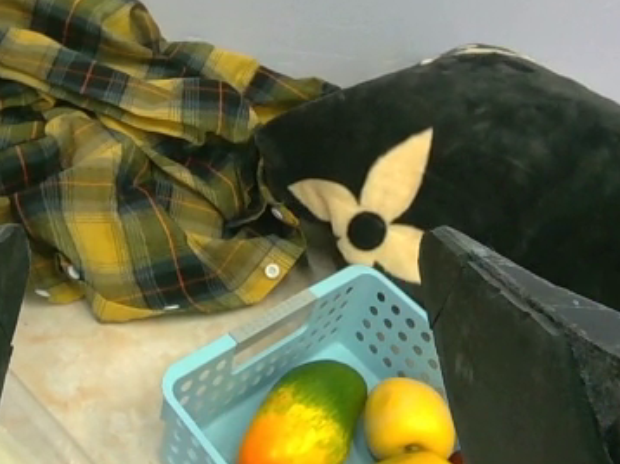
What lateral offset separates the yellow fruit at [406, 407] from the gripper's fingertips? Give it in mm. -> 126 millimetres right.
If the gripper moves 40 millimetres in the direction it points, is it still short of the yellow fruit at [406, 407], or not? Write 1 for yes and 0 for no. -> 1
